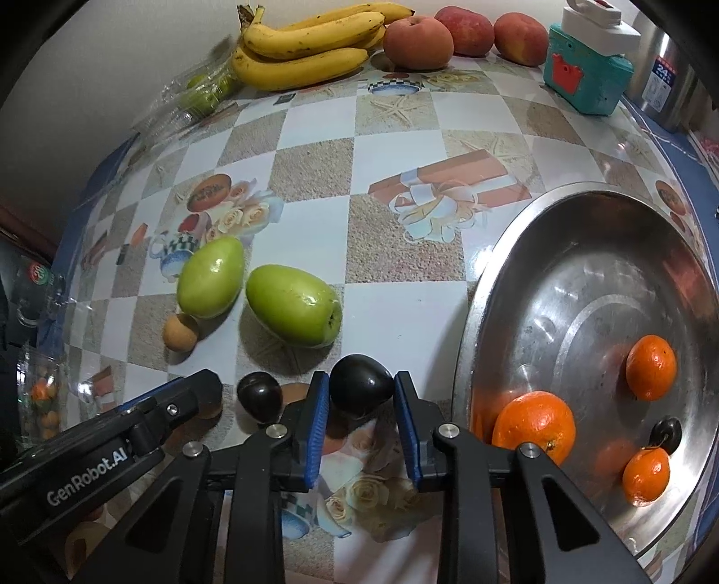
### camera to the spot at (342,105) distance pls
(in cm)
About 19.8 cm

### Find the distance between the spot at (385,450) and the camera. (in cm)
About 12.5 cm

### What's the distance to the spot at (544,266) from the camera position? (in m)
About 0.124 m

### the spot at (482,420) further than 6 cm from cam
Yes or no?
Yes

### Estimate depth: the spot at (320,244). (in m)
About 0.163 m

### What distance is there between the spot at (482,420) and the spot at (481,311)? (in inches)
About 1.9 in

